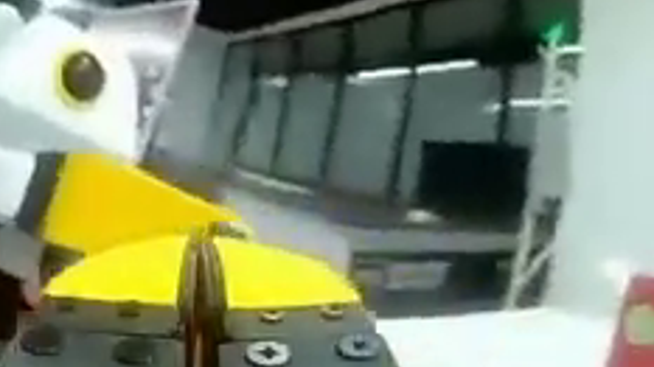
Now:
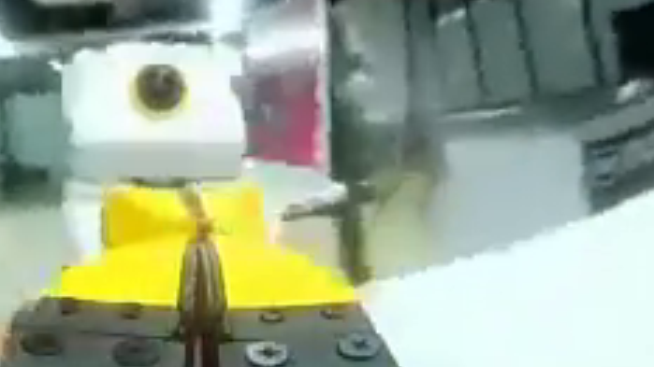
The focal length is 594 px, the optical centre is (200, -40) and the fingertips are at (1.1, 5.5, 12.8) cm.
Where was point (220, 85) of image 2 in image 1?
[128, 91]
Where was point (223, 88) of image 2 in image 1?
[130, 95]
